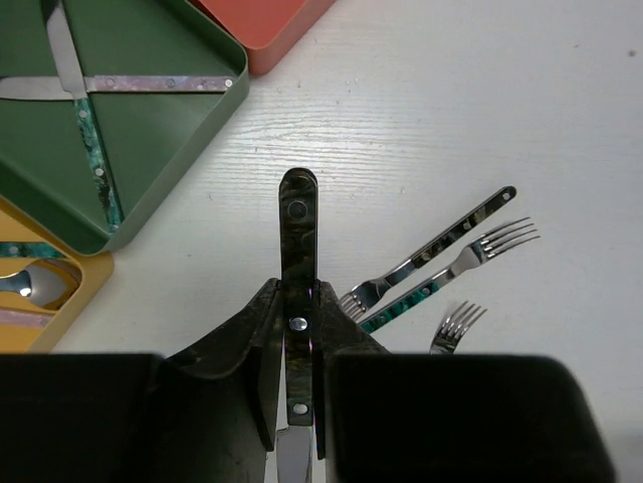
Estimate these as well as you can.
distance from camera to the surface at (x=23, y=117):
310 millimeters.
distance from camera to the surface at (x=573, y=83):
356 millimeters.
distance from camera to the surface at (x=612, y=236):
375 millimeters.
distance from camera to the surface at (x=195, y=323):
340 millimeters.
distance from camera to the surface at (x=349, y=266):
350 millimeters.
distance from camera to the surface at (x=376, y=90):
338 millimeters.
